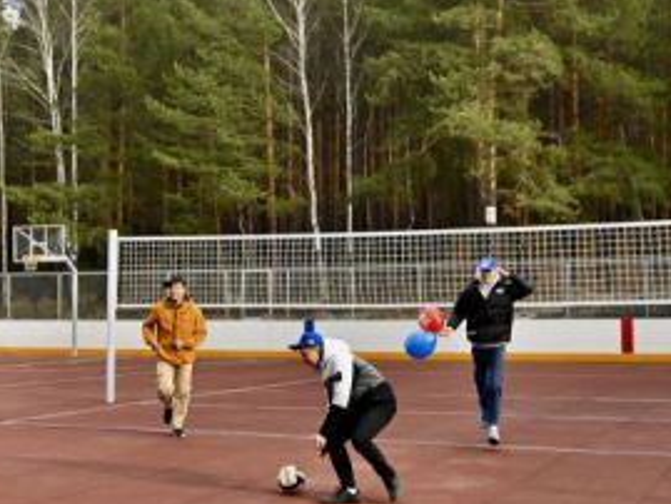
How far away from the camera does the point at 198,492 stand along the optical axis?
30.0 ft

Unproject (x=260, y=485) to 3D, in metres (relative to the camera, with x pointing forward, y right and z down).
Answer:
(9.47, -0.64, 1.99)

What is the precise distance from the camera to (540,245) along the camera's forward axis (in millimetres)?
23958

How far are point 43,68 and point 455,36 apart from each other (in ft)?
56.0

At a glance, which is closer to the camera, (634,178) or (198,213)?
(634,178)

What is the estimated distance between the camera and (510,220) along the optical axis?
113 ft

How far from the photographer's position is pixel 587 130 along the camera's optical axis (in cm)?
3736

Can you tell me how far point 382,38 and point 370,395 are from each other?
30.6 meters

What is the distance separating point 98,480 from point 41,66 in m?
36.6

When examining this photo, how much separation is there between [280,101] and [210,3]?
4.60 meters

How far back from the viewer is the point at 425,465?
10381mm

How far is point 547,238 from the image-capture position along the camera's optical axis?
2408 cm

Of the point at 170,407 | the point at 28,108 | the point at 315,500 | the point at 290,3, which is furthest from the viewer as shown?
the point at 28,108

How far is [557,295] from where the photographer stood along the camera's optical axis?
2407cm

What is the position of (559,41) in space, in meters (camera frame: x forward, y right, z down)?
(35.84, 7.26, -6.82)

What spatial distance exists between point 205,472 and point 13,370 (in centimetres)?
1544

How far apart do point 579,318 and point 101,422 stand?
13.8 m

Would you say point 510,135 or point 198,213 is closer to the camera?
point 510,135

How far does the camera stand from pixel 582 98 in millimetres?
38838

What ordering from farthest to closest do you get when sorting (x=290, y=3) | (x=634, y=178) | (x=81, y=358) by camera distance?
(x=290, y=3) > (x=634, y=178) > (x=81, y=358)

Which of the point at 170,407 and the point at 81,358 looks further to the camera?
the point at 81,358

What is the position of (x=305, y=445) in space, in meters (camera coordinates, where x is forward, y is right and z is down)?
(11.84, -0.32, 2.06)

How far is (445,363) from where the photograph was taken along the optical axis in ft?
82.7
